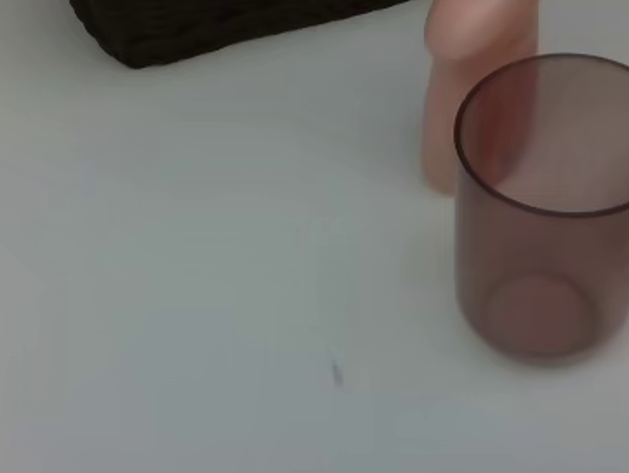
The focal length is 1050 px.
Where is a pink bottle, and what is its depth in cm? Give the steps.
Location: (480, 39)
Endpoints: (424, 42), (536, 48)
Size in pixels = √((536 − 424)² + (48 − 42)²) = 112 px
True size ≈ 4.4 cm
Distance = focal length × true size ÷ size in pixels = 1050 × 4.4 ÷ 112 = 41.2 cm
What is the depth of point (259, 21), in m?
0.503
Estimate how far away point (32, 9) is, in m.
0.534
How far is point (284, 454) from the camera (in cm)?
38.5
